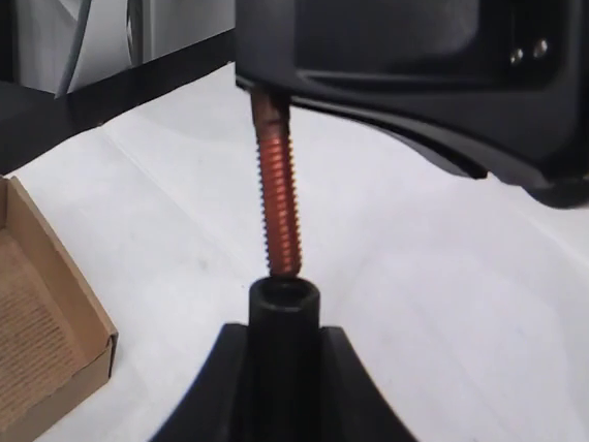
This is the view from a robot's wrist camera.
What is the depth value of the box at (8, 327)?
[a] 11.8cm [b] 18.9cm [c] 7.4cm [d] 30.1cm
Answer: [d]
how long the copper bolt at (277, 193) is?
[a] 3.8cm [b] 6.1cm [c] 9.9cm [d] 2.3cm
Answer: [a]
